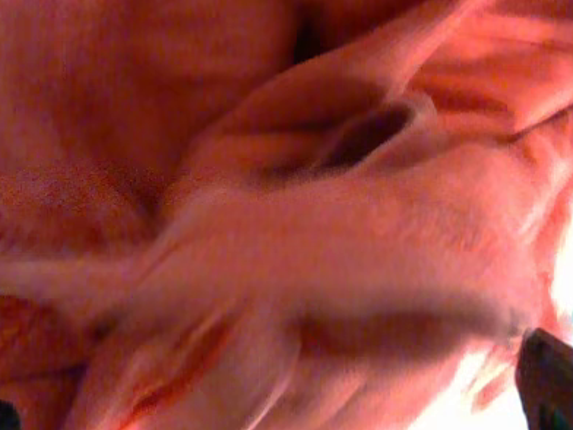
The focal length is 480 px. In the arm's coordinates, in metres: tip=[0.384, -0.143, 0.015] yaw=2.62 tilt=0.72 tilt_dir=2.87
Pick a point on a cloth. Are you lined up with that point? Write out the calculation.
Cloth: at (301, 119)
Going straight down, the gripper lands at: (316, 355)
Gap right in the image ≈ 0.015 m (measured in the arm's xy plane; from this camera angle, the point appears left of the landing spot)
Gap up in the image ≈ 0.043 m
Image right, in the arm's axes = (cos(yaw), sin(yaw)) = (cos(2.62), sin(2.62)) = (-0.867, 0.498)
Image up, in the arm's axes = (-sin(yaw), cos(yaw)) = (-0.498, -0.867)
Move = gap right × image right + gap up × image up = 0.015 × (-0.867, 0.498) + 0.043 × (-0.498, -0.867) = (-0.034, -0.030) m
Goal = tip + move = (0.384, -0.143) + (-0.034, -0.030) = (0.350, -0.173) m
Distance to move = √((-0.034)² + (-0.030)²) = 0.045 m
Lined up (within 0.02 m)? 0.045 ≥ 0.02, so no
